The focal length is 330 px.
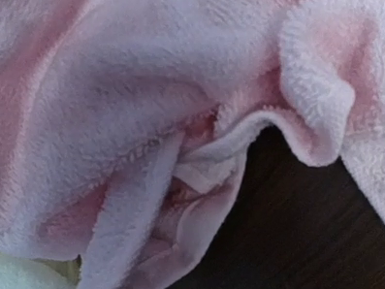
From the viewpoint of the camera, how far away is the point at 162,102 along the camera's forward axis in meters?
0.098

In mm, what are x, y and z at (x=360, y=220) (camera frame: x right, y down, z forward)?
(54, 23, 93)

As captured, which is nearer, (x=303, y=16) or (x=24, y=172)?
(x=303, y=16)

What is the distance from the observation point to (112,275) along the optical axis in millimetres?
112

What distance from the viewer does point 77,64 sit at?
4.23 inches

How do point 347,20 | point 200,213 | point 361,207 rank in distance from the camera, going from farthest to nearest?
point 200,213
point 361,207
point 347,20

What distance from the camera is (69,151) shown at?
0.103 metres

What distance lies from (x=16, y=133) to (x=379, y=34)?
0.399ft

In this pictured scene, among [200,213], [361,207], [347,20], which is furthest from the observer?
[200,213]

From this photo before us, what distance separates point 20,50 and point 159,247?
94 millimetres

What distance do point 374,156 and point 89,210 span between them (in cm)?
9.6

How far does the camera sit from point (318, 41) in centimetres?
7.3

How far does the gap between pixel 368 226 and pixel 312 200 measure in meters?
0.022

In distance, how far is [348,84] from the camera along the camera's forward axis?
0.247 ft

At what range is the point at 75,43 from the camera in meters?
0.111

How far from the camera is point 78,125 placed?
0.104 m

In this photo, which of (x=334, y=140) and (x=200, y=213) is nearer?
(x=334, y=140)

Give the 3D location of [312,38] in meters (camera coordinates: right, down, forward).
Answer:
(0.029, -0.026, 0.073)

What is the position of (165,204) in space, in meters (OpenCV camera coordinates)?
(-0.011, 0.024, 0.127)

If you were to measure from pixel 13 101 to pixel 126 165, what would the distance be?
5.1cm

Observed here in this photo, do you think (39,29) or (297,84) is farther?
(39,29)

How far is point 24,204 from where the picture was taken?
0.107 m
